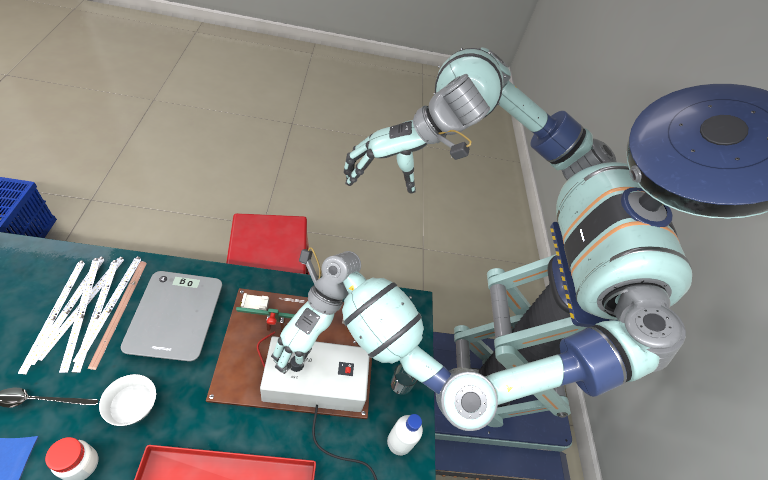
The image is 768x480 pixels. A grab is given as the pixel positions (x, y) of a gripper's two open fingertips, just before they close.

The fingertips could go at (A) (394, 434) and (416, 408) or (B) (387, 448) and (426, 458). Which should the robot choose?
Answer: A

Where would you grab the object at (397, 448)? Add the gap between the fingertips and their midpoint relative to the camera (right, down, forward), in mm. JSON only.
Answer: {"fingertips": [[392, 420], [430, 430]], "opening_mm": 78, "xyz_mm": [54, 367, 903]}

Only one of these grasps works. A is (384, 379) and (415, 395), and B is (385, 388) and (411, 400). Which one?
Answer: A

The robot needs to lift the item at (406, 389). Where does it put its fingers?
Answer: [[386, 383], [412, 393]]

